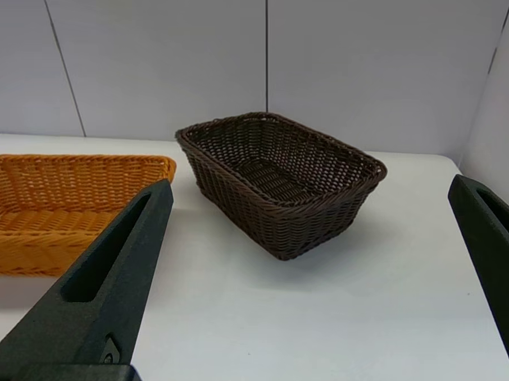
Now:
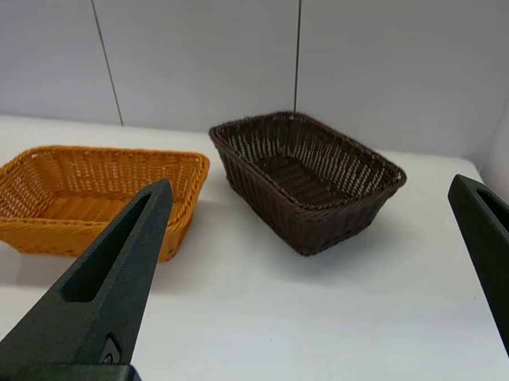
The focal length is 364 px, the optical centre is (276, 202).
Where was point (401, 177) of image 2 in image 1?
[382, 170]
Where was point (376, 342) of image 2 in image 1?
[367, 348]
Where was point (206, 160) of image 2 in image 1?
[172, 162]
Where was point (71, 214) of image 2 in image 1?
[22, 228]
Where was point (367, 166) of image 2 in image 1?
[344, 163]
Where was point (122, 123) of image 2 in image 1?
[84, 134]
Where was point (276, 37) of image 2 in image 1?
[244, 37]
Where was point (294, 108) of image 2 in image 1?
[266, 110]
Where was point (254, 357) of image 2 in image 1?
[231, 374]
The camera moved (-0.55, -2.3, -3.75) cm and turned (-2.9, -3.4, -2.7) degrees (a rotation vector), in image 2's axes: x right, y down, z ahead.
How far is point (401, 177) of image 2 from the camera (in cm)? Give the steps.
In image 1: (382, 170)
Lens distortion: small
Corrected for the turn = (382, 170) rotated by (2.9, 3.4, 2.7) degrees = (408, 156)
Parallax in y = 156 - 177 = -21 px
Pixels from centre = 156 - 202 = -46 px
Depth = (focal length * move down - pixels from centre * move ahead) / parallax = (364 * (-2.3) - (-46) * (-3.75)) / (-21) = (-837.2 - 172.5) / (-21) = -1009.7 / (-21) = 48.1 cm
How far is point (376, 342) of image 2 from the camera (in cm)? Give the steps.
In image 1: (367, 348)
Lens distortion: small
Corrected for the turn = (367, 348) rotated by (2.9, 3.4, 2.7) degrees = (382, 334)
Parallax in y = 334 - 342 = -8 px, too small to triangulate
Estimated depth: about 39.0 cm
